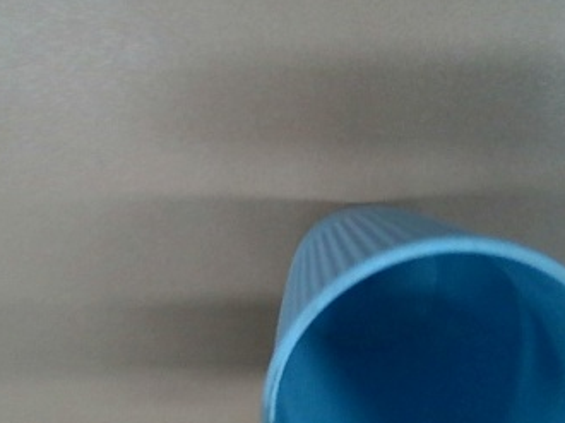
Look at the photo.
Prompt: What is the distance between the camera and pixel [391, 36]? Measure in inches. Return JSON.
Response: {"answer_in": 8.9}

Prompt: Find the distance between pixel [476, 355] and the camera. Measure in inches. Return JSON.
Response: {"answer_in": 8.7}

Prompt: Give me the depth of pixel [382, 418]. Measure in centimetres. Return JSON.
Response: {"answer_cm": 20.7}

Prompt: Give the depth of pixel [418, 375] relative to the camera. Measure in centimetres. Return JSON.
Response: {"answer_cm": 22.9}

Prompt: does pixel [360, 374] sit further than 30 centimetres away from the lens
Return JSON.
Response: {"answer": false}

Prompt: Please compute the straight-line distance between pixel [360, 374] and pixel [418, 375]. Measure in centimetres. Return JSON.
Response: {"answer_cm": 2.0}

